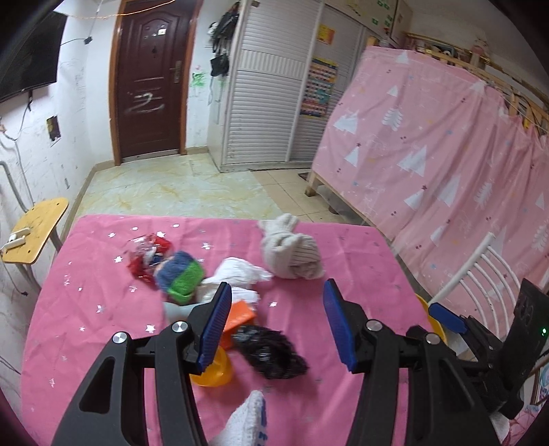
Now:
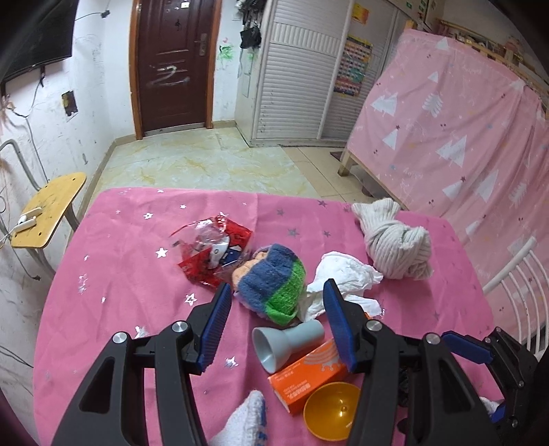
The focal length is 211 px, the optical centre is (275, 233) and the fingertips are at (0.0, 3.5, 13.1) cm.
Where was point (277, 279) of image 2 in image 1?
[176, 271]
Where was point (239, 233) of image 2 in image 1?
[162, 244]
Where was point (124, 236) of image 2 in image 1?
[95, 249]
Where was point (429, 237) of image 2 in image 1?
[311, 241]
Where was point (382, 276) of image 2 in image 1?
[272, 275]
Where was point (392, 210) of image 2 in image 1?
[290, 223]
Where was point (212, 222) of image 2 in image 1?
[147, 237]
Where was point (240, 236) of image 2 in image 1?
[163, 246]
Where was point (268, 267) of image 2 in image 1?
[172, 264]
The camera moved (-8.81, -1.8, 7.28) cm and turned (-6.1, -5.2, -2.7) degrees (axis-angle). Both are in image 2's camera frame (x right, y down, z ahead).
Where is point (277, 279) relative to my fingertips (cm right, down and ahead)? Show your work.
In image 1: (176, 271)
Lens distortion: too large to triangulate
Depth by eye ≈ 14.2 cm
Right of the camera = (x − centre x) × depth ÷ focal length = (277 − 275) × 14.2 ÷ 211 = 0.1 cm
Down from the camera = (y − centre y) × depth ÷ focal length = (279 − 233) × 14.2 ÷ 211 = 3.1 cm
Offset = (right, down, depth) − fingertips = (0.1, 3.1, 14.2) − (0.0, 3.5, 13.1) = (0.1, -0.4, 1.1) cm
Between the fingers? maybe
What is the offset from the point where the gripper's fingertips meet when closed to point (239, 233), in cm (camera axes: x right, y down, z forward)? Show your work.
In image 1: (162, 244)
Lens distortion: too large to triangulate
Depth by eye ≈ 17.5 cm
Right of the camera = (x − centre x) × depth ÷ focal length = (239 − 275) × 17.5 ÷ 211 = -3.0 cm
Down from the camera = (y − centre y) × depth ÷ focal length = (233 − 233) × 17.5 ÷ 211 = 0.0 cm
Offset = (right, down, depth) − fingertips = (-3.0, 0.0, 17.5) − (0.0, 3.5, 13.1) = (-3.0, -3.5, 4.4) cm
Between the fingers? no
